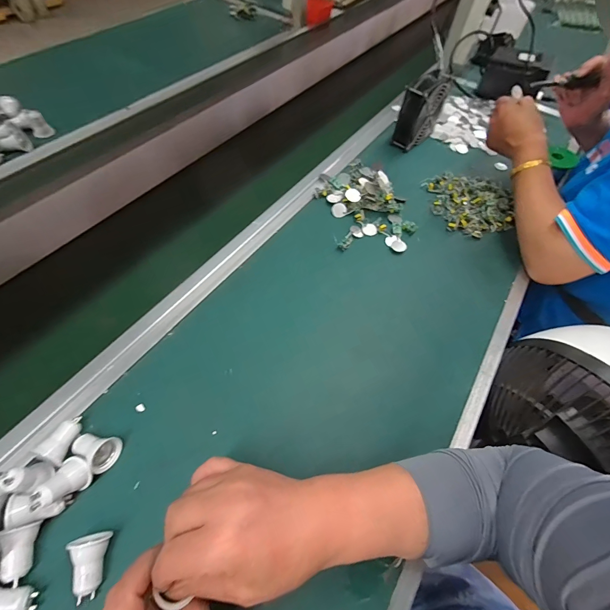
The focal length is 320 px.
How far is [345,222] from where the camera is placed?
22.13 inches

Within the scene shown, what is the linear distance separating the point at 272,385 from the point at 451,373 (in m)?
0.24

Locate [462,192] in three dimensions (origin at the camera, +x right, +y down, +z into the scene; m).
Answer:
(0.296, -0.212, 0.608)

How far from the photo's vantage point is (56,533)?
1.005 feet

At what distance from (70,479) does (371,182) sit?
1.871 ft

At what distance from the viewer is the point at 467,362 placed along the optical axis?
0.44 meters

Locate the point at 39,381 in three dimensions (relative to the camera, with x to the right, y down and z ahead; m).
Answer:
(-0.338, 0.097, 0.411)

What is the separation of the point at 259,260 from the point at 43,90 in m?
0.86

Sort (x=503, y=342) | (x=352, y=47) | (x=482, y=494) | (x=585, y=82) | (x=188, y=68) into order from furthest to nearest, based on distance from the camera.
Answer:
(x=188, y=68) > (x=352, y=47) > (x=585, y=82) > (x=503, y=342) > (x=482, y=494)

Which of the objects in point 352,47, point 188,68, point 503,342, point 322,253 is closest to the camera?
point 503,342

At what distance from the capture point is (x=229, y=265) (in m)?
0.48

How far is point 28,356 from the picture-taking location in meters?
0.41

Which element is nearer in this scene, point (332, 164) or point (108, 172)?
point (108, 172)

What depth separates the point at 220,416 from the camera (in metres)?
0.38

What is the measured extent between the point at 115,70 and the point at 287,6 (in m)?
0.58

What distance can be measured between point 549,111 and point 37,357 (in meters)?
1.16

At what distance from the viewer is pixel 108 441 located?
34.2cm

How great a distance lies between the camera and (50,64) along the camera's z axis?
844 mm

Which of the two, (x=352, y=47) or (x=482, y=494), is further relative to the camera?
(x=352, y=47)

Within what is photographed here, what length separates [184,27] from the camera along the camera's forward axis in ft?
3.22

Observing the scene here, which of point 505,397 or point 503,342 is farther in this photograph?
point 503,342

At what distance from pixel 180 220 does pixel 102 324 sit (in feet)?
0.66

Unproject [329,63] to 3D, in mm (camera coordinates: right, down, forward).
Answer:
(62, -616, 824)
